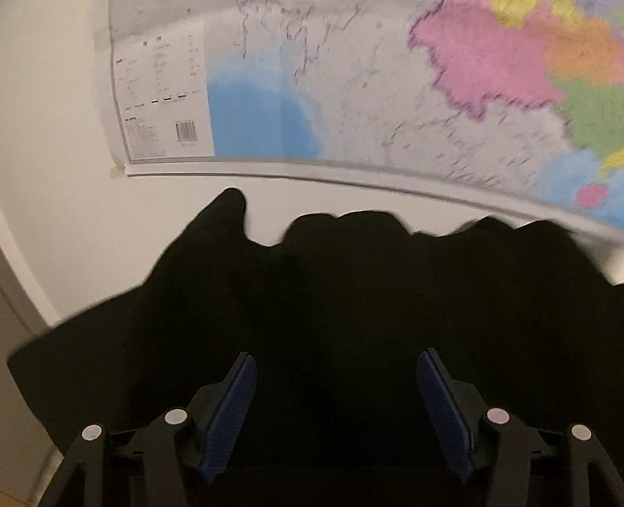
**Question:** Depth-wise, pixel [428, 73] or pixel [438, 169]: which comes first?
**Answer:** Pixel [428, 73].

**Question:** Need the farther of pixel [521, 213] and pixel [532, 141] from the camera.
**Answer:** Pixel [521, 213].

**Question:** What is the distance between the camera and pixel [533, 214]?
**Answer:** Roughly 9.6 inches.

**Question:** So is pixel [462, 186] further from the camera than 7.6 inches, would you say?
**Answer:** Yes.

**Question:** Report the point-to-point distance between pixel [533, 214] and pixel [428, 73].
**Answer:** Roughly 6.5 inches.

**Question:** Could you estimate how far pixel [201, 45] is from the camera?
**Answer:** Roughly 9.7 inches.

